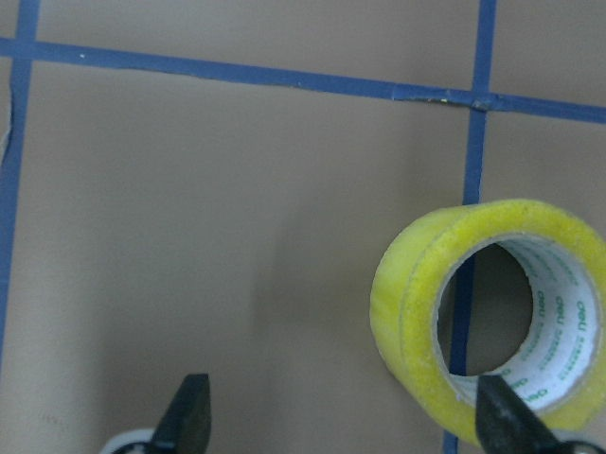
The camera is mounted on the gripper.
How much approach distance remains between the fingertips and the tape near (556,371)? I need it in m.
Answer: about 0.054 m
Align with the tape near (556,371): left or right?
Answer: right
